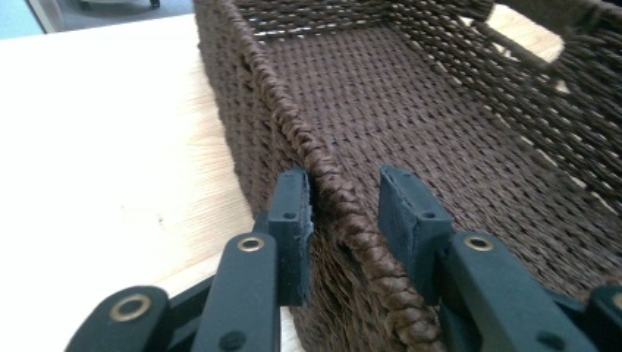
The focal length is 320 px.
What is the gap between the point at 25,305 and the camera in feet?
0.563

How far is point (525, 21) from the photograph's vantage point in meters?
0.517

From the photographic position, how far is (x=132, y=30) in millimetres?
377

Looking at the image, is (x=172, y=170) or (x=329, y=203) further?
(x=172, y=170)

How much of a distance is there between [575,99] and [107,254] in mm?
353

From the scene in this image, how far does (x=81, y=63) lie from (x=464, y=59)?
1.272 ft

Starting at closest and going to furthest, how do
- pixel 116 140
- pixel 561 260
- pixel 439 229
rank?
pixel 439 229 < pixel 561 260 < pixel 116 140

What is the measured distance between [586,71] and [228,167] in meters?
0.282

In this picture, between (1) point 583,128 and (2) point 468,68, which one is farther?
(2) point 468,68

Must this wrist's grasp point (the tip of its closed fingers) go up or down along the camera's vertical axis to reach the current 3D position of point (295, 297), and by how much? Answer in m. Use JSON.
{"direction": "down", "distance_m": 0.023}

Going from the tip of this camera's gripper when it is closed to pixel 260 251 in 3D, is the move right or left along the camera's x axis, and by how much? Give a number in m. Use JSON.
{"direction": "left", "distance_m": 0.021}

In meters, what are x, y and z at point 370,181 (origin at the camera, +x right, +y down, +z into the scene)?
(0.044, 0.004, 0.232)

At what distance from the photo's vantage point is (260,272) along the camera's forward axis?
6.1 centimetres

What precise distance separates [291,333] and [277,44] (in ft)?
0.914

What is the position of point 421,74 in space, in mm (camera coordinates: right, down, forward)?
(115, -104, 325)

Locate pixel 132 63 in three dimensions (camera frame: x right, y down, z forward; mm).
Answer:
(-186, -117, 332)

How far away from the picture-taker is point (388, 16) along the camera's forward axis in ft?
1.245

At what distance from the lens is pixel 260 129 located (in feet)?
0.536

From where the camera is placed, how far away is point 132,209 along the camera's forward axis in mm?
217

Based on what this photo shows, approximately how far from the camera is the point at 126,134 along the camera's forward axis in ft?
0.863

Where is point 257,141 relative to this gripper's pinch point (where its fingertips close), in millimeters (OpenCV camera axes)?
(-39, -25, 58)

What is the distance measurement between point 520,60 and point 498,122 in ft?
0.181

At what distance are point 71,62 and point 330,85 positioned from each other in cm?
26.7

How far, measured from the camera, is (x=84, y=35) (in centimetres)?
35.7

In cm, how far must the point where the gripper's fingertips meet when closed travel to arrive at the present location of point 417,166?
15.2

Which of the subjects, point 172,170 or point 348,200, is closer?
point 348,200

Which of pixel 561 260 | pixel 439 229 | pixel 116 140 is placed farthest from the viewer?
pixel 116 140
